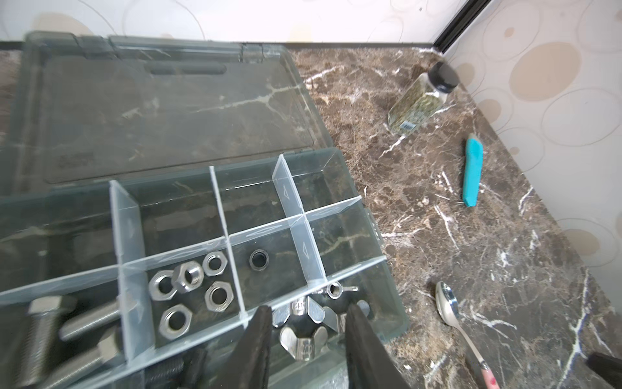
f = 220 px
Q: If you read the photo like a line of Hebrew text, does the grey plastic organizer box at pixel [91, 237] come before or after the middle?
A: after
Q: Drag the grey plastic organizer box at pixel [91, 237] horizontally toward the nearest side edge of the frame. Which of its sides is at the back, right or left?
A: right
